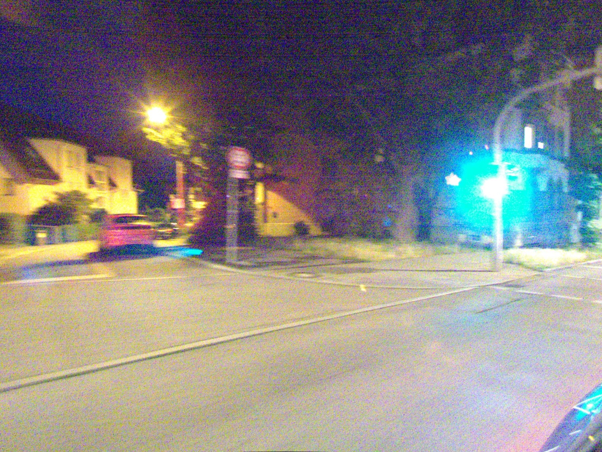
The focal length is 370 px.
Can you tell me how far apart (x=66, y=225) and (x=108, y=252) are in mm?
16657

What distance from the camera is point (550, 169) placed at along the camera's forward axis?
888 inches

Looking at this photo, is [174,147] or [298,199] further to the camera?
[298,199]

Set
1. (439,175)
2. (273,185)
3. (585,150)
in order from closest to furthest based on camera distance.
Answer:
(585,150)
(439,175)
(273,185)

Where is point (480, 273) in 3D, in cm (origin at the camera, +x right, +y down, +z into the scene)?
(506, 127, 1078)

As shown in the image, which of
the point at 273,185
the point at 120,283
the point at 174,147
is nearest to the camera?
the point at 120,283

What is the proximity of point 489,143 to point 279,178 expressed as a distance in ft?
40.2

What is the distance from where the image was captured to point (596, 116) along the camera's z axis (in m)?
18.1

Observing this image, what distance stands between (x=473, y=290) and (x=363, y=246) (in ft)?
20.8

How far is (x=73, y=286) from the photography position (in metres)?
7.21

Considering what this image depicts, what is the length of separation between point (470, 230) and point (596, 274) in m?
9.70

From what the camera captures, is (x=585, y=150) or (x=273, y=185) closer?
(x=585, y=150)

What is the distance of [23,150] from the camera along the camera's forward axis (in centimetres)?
2925

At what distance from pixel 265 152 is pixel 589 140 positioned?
15748mm

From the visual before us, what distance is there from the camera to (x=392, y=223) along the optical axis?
24.9 meters

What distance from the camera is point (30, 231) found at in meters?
27.0

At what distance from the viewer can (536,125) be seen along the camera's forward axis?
66.0 ft

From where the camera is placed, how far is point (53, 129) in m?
38.1

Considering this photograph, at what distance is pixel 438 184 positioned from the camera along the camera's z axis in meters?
22.4

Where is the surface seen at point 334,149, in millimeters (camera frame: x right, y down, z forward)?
(2442, -5365, 27253)

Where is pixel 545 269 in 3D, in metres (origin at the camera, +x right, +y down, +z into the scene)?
(7.64, 1.30, 12.06)

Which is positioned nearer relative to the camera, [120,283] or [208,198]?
[120,283]

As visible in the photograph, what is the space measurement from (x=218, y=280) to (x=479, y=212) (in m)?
17.1
